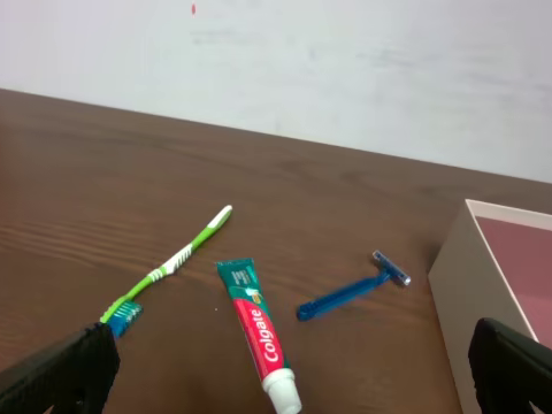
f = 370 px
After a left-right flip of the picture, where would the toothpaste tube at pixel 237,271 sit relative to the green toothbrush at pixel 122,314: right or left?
left
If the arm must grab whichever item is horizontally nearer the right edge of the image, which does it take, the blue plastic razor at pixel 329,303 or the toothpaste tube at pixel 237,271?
the blue plastic razor
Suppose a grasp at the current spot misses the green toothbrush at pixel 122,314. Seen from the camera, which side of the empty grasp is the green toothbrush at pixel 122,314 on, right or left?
left
